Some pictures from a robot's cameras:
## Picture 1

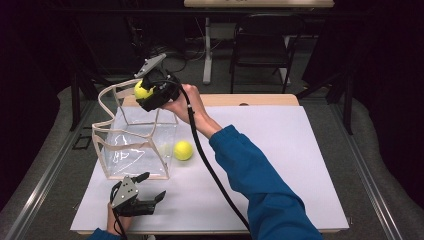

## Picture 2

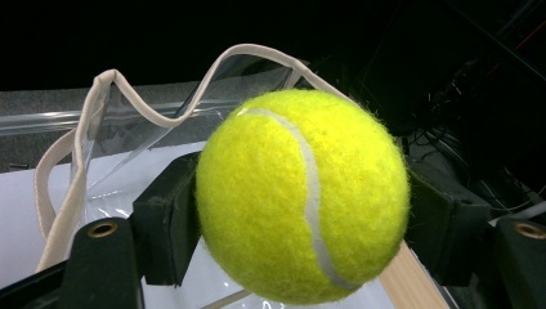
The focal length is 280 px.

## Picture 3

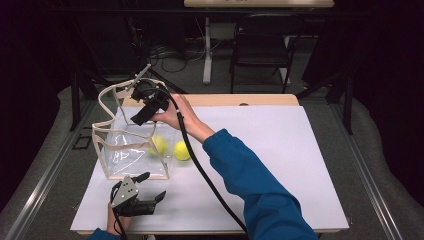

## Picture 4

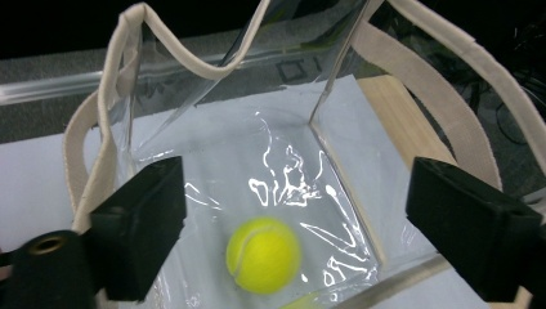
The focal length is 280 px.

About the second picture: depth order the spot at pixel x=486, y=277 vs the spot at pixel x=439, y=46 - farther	the spot at pixel x=439, y=46
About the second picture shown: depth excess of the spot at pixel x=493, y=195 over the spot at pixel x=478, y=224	56.7 inches
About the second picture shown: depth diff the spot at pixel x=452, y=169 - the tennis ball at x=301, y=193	59.4 inches
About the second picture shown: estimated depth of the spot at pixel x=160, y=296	12.1 inches
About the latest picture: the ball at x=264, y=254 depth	9.7 inches
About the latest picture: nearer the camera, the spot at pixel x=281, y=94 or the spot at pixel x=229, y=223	the spot at pixel x=229, y=223
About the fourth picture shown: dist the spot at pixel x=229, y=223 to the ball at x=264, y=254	2.6 inches
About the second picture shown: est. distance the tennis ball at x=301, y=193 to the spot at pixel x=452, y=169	71.6 inches
